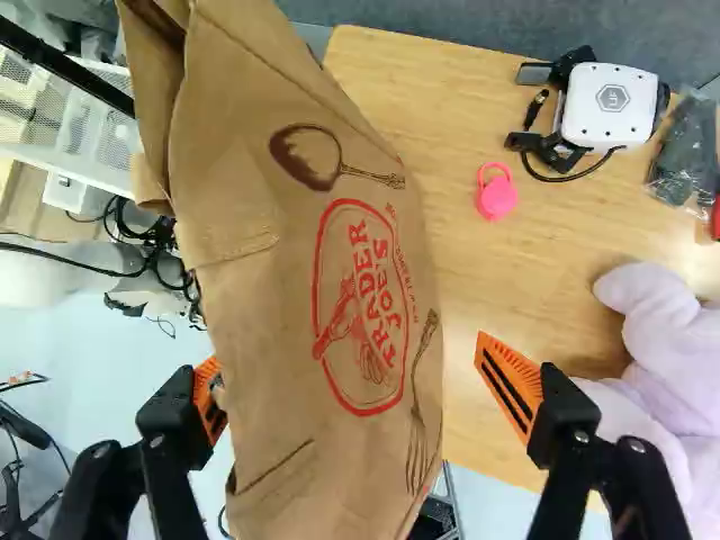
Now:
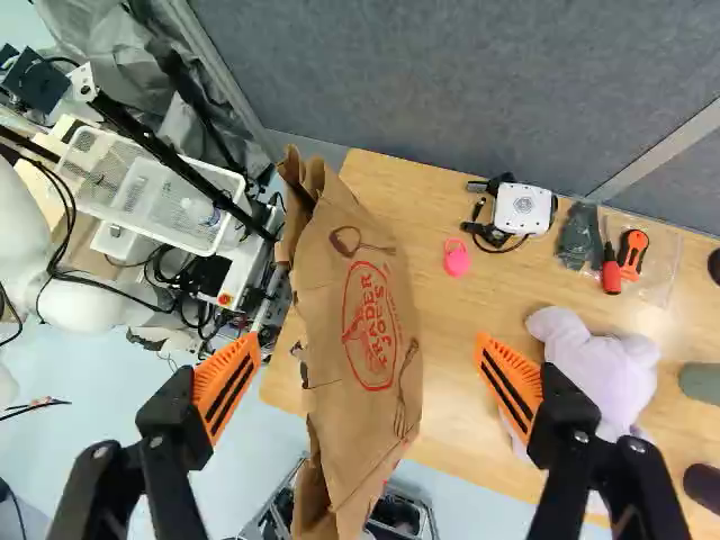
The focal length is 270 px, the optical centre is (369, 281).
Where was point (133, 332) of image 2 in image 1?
[110, 297]
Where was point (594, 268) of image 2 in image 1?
[703, 203]
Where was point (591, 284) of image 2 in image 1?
[696, 226]
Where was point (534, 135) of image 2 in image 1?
out of view
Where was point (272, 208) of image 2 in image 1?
hidden
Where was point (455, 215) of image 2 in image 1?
[496, 124]
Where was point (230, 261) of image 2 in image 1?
hidden
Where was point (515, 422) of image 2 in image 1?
on the gripper
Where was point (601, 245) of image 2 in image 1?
[715, 168]
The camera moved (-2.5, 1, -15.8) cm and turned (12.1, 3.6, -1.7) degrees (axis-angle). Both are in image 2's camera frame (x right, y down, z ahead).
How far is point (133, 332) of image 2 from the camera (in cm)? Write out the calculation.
Match in image 1: (110, 297)
Lens distortion: small
Corrected for the turn = (110, 297) rotated by (-12.1, -3.6, 1.7) degrees = (64, 350)
Disparity in x = 64 − 133 = -69 px
Pixels from centre = 64 − 369 = -305 px
Depth = (focal length × move right − pixels from centre × move ahead) ÷ disparity = (270 × (-2.5) − (-305) × (-15.8)) ÷ (-69) = (-675 − 4819) ÷ (-69) = -5494 ÷ (-69) = 79.6 cm
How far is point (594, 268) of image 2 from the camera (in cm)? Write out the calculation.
Match in image 1: (703, 203)
Lens distortion: too large to triangulate
Estimated depth ≈ 55.0 cm
